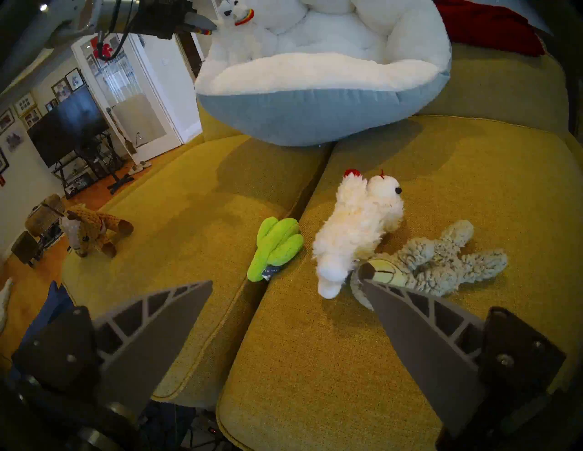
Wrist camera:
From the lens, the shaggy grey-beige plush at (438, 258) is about 19.2 cm away.
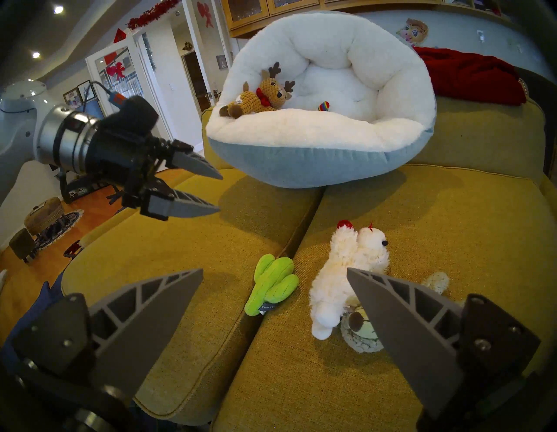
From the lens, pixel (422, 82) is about 36.6 cm away.
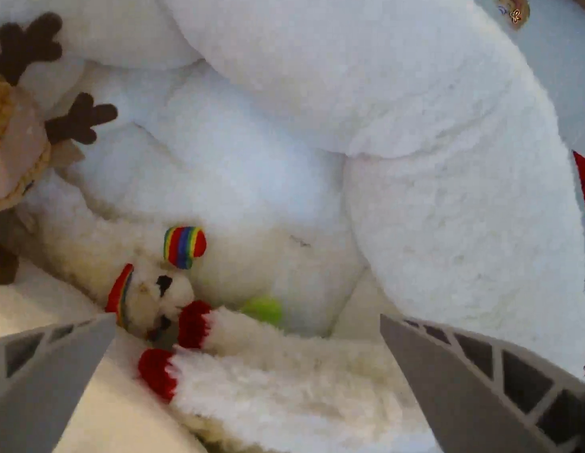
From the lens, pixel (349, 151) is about 19.7 cm away.
